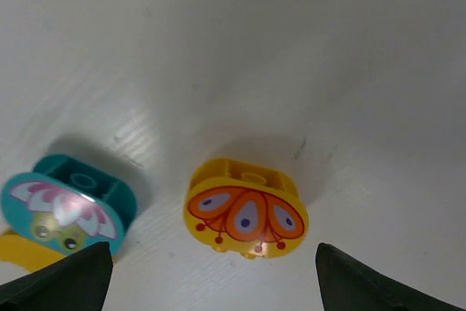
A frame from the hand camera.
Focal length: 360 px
Suppose the teal round-topped plastic brick located at (67, 206) leans over sideways onto the yellow round-topped plastic brick located at (243, 208). Which side of the teal round-topped plastic brick located at (67, 206) should be propped, right or left, camera's view? right
Would pushing the yellow round-topped plastic brick located at (243, 208) to the left, as seen from the camera, move it toward the teal round-topped plastic brick located at (67, 206)? yes
